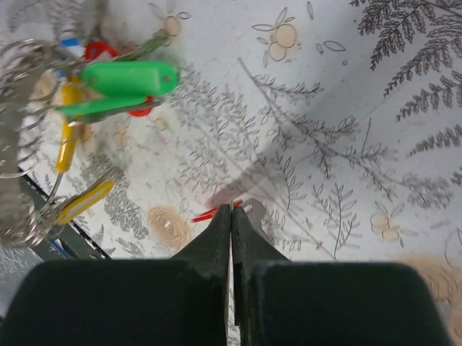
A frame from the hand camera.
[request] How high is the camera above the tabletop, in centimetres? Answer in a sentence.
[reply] The camera is 13.8 centimetres above the tabletop.
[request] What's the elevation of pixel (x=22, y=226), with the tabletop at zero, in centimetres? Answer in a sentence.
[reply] Measured up from the tabletop, pixel (x=22, y=226) is at 7.5 centimetres.
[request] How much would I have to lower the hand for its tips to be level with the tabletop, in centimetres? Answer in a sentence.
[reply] The tool tip's height over the tabletop is 2.9 centimetres.
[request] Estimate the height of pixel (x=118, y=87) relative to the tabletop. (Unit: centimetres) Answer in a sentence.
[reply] Measured up from the tabletop, pixel (x=118, y=87) is at 2.1 centimetres.
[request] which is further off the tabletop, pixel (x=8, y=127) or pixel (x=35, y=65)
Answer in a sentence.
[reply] Of pixel (x=8, y=127) and pixel (x=35, y=65), pixel (x=8, y=127) is higher.
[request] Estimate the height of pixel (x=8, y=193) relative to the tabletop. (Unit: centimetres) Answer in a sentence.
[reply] Measured up from the tabletop, pixel (x=8, y=193) is at 7.6 centimetres.
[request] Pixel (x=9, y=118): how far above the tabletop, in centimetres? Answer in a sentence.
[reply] Measured up from the tabletop, pixel (x=9, y=118) is at 6.7 centimetres.
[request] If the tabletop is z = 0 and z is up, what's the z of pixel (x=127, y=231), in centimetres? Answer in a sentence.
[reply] Relative to the tabletop, the height of pixel (x=127, y=231) is 0.0 centimetres.
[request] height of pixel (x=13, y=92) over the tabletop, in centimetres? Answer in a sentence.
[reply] Pixel (x=13, y=92) is 6.2 centimetres above the tabletop.
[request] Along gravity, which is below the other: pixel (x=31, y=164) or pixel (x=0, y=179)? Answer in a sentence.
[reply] The one that's lower is pixel (x=31, y=164).
